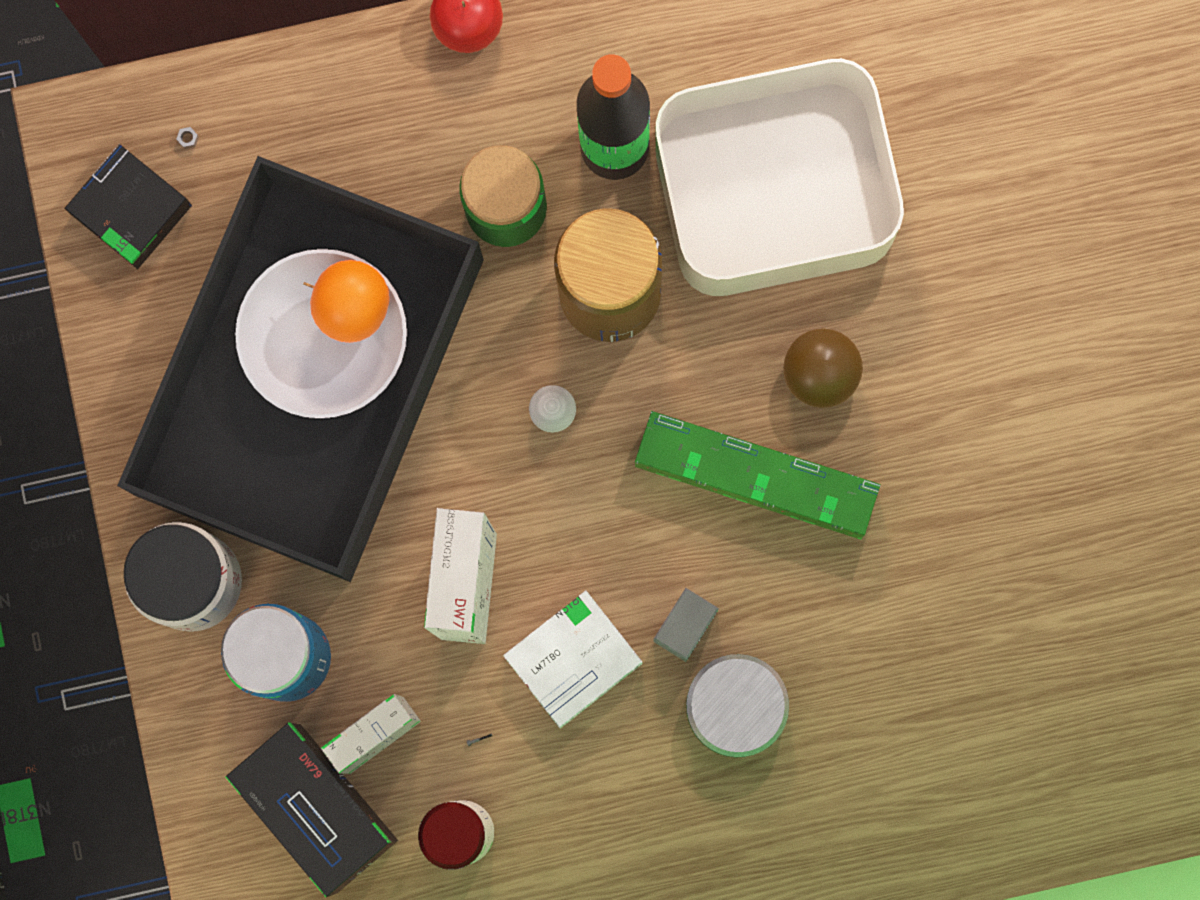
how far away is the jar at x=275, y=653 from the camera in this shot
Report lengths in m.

Depth: 2.0 m.

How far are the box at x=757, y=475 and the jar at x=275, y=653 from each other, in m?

I'd say 0.4 m.

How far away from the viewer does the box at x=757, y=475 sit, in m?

It's 2.1 m away.

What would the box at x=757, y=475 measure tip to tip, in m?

My estimate is 0.2 m.

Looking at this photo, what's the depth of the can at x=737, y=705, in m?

2.1 m or so.

